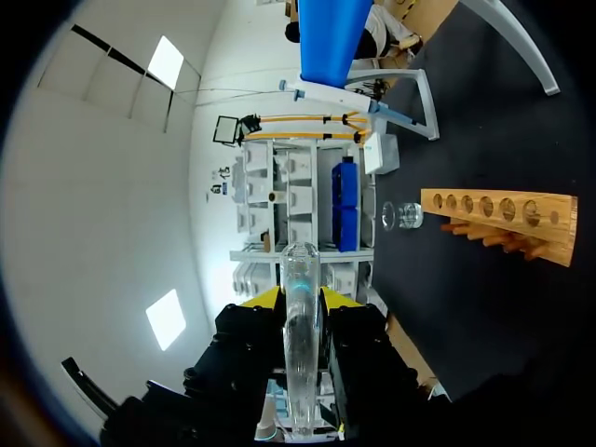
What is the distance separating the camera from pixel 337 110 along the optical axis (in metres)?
2.20

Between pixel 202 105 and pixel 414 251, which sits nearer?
pixel 414 251

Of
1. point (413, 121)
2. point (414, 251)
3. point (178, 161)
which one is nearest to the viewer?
point (413, 121)

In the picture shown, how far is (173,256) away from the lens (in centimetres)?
204.8

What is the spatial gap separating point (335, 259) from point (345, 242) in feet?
0.68

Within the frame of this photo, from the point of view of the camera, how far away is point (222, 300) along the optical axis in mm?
2588

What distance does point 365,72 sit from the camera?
0.28 m

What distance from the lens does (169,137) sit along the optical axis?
1858 mm

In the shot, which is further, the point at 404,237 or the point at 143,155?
the point at 143,155

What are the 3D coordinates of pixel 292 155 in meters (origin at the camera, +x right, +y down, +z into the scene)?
(-0.083, -0.584, 1.783)

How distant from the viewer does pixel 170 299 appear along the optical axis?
1.81 meters

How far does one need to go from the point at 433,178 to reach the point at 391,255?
0.994 ft

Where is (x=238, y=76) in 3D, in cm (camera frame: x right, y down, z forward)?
(-91.0, -203.4, 220.9)

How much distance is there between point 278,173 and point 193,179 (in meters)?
1.38

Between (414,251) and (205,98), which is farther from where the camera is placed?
(205,98)

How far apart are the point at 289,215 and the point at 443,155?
1559mm

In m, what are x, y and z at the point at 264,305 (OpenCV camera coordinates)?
(-0.021, 0.050, 0.102)

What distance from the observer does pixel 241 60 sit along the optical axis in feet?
7.12

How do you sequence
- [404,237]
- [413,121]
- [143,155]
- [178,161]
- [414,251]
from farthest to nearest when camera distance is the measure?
[178,161]
[143,155]
[404,237]
[414,251]
[413,121]

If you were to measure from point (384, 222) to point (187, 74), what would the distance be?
3.09 m

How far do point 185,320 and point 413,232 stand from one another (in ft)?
9.42

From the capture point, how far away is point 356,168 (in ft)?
5.71

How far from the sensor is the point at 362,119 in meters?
1.80
